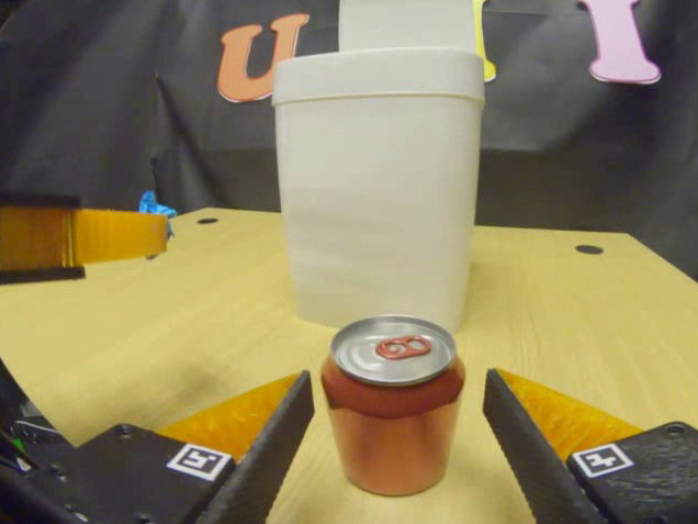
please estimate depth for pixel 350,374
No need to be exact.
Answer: 5 in
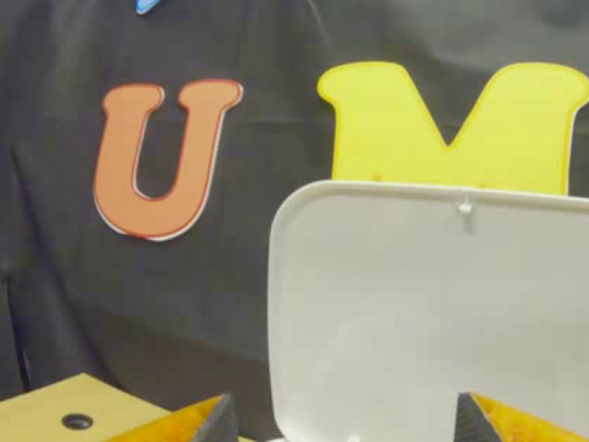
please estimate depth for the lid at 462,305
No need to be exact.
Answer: 8 in
